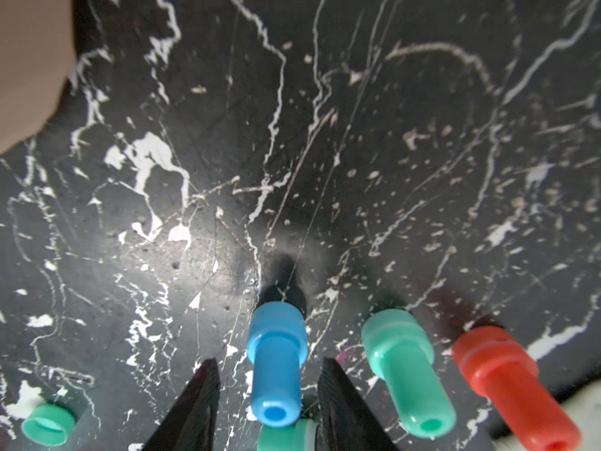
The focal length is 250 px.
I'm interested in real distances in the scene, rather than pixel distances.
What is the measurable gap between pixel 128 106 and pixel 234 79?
0.119 feet

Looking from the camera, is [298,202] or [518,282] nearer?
[298,202]

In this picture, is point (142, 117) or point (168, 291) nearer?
point (142, 117)

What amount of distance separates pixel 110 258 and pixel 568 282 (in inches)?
7.57

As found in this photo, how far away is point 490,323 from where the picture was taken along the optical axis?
0.412ft

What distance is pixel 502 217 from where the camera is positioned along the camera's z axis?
0.104 m

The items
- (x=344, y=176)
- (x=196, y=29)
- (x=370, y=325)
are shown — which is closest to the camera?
(x=196, y=29)

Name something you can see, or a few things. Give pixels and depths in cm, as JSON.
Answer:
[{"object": "blue stamp", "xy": [274, 371], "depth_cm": 8.7}]

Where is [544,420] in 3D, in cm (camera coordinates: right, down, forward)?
(8.5, 6.5, 9.9)

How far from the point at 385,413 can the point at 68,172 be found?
19.2 centimetres

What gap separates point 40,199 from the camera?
0.283ft

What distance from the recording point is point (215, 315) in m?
0.114

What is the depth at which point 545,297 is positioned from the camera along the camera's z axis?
0.396 feet

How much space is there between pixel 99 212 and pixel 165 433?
7.7cm

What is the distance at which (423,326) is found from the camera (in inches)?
4.89

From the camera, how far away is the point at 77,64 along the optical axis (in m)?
0.071

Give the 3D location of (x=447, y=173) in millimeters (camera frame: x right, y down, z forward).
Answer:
(51, -17, 95)

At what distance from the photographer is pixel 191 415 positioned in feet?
0.205
